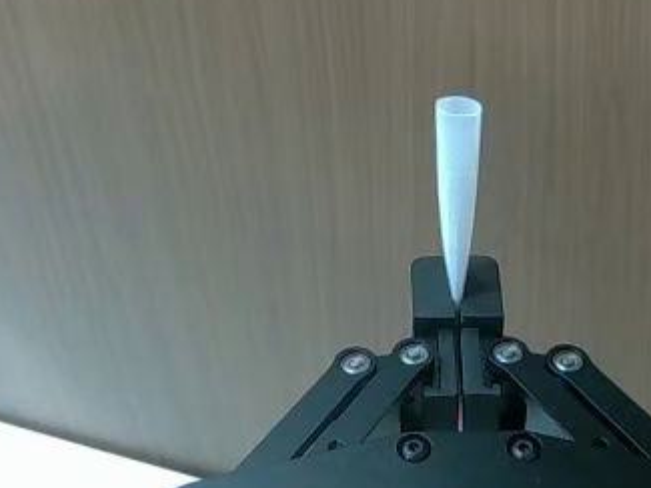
> Quick one: depth of the point at column 135, row 487 (m)? Digits only.
0.496
> Is the straw at column 457, row 195 at less than 0.33 meters from the camera? (yes/no)
Yes.
> 0.8 meters — is the point at column 313, row 185 closer than that to the camera? (yes/no)
Yes.
> Find the distance between the point at column 573, row 301 and the camera. Report lengths in m. Digits only.
0.309
> Report the depth value at the point at column 105, row 377. Report lengths in m. Digits only.
0.473
> Find the difference in distance from the camera, the point at column 97, row 259 versus the point at column 475, row 27. Report lengths in m. Digits only.
0.152
> In the actual world, the straw at column 457, row 195 is how far from the point at column 573, row 301 (m)? Digits only.
0.169
